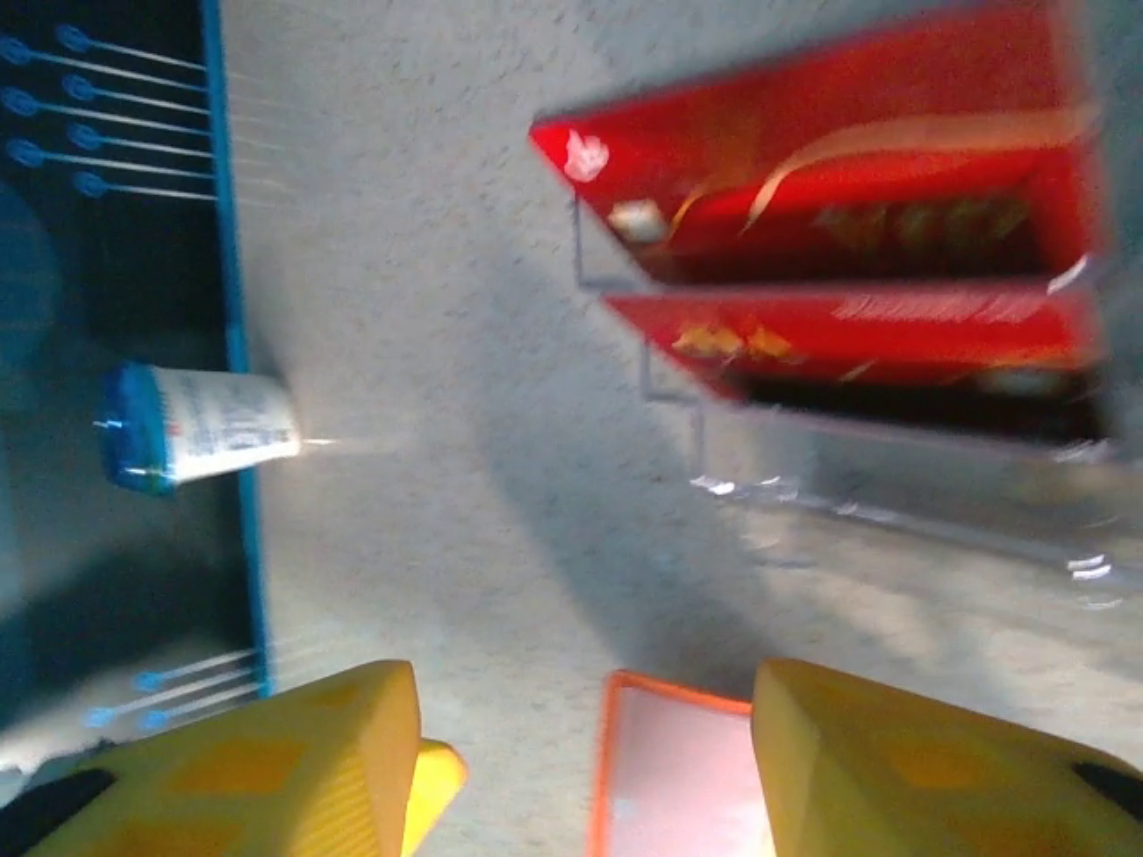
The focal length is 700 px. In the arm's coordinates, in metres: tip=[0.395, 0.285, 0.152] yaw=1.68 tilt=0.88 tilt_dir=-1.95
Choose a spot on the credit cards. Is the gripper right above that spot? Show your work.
Credit cards: pixel (858, 199)
Going straight down, the gripper lands at: (962, 529)
Offset right in the image ≈ 0.015 m (measured in the arm's xy plane; from this camera angle, the point appears left of the landing spot)
Offset up in the image ≈ 0.069 m
Image right, in the arm's axes = (cos(yaw), sin(yaw)) = (cos(1.68), sin(1.68)) = (-0.109, 0.994)
Image up, in the arm's axes = (-sin(yaw), cos(yaw)) = (-0.994, -0.109)
Move = offset right × image right + offset up × image up = 0.015 × (-0.109, 0.994) + 0.069 × (-0.994, -0.109) = (-0.070, 0.007) m
Target = tip + move = (0.395, 0.285) + (-0.070, 0.007) = (0.325, 0.292) m
Distance to move = √((-0.070)² + 0.007²) = 0.070 m
Lined up (within 0.02 m)? 0.070 ≥ 0.02, so no
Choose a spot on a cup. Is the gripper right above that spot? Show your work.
Cup: pixel (188, 431)
Going straight down, the gripper lands at: (962, 529)
Offset right in the image ≈ -0.442 m
Offset up in the image ≈ 0.008 m
Image right, in the arm's axes = (cos(yaw), sin(yaw)) = (cos(1.68), sin(1.68)) = (-0.109, 0.994)
Image up, in the arm's axes = (-sin(yaw), cos(yaw)) = (-0.994, -0.109)
Move = offset right × image right + offset up × image up = -0.442 × (-0.109, 0.994) + 0.008 × (-0.994, -0.109) = (0.040, -0.440) m
Target = tip + move = (0.395, 0.285) + (0.040, -0.440) = (0.435, -0.155) m
Distance to move = √(0.040² + (-0.440)²) = 0.442 m
Lined up (within 0.02 m)? 0.442 ≥ 0.02, so no
